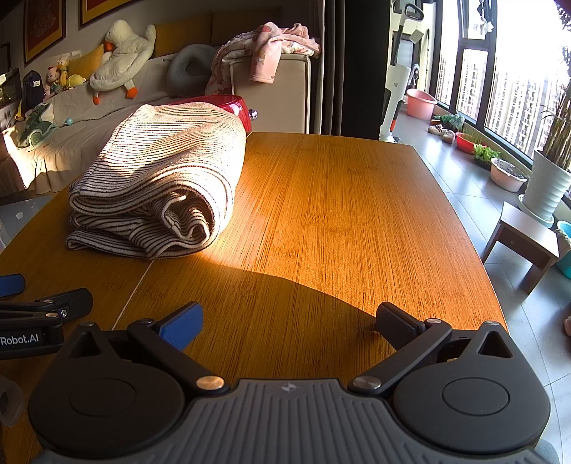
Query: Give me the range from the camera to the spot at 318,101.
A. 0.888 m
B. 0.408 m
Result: A
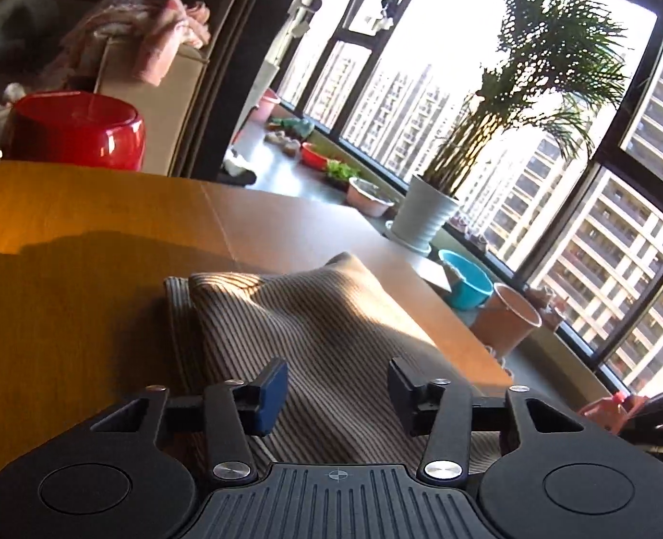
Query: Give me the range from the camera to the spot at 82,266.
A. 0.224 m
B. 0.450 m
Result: A
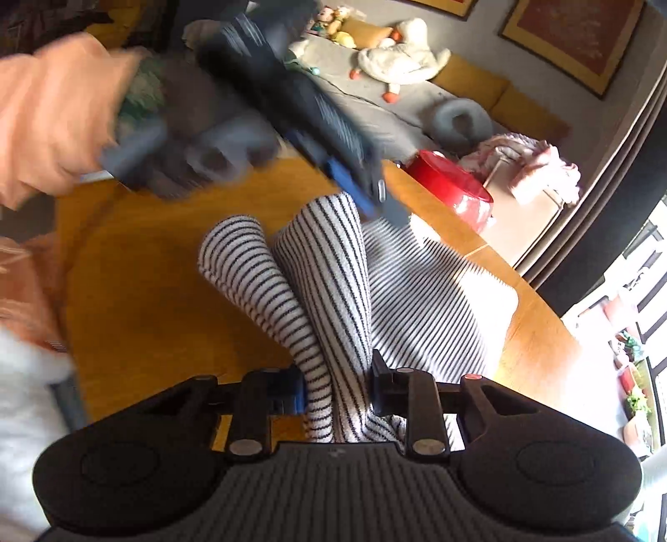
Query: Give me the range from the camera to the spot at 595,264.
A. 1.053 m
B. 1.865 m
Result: A
